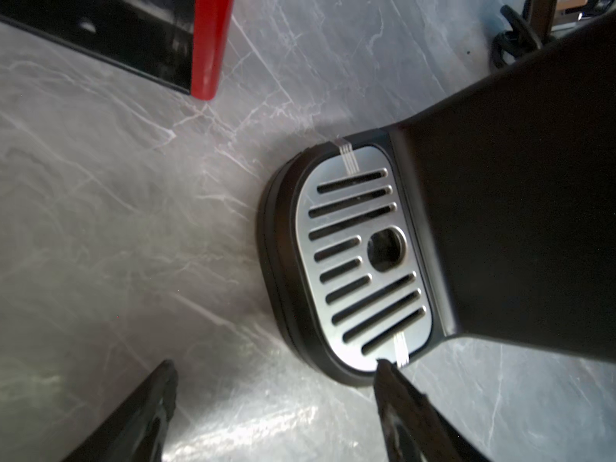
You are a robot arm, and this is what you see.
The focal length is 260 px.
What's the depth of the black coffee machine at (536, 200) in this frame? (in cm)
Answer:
12.4 centimeters
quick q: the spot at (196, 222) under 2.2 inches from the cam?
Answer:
No
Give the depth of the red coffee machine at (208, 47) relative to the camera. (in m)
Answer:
0.090 meters
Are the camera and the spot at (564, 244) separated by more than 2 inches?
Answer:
Yes
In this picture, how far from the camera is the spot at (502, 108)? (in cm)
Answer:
12.5 centimeters
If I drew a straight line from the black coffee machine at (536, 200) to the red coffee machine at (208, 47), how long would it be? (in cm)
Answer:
14.7 centimeters
